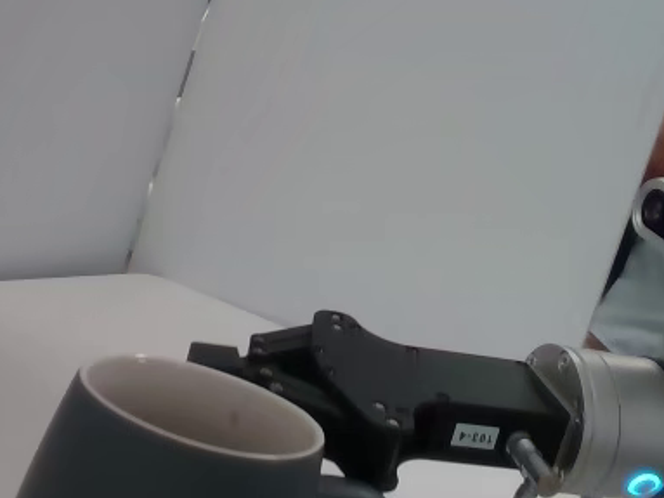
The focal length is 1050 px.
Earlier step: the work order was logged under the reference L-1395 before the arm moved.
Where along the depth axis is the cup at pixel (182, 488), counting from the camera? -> 282 mm
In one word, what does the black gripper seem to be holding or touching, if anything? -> Mug
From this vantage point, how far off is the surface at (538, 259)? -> 844 mm
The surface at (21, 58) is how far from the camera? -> 718 mm
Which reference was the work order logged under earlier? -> The work order was logged under L-1395.
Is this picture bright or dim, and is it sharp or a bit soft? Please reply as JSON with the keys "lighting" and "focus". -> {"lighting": "fairly even, slightly dim indoor light", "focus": "a bit soft"}
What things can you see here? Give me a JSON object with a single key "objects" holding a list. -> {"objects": ["dark grey mug", "black robot gripper", "silver robot arm section with a glowing blue ring", "white label", "pale panels", "white surface"]}
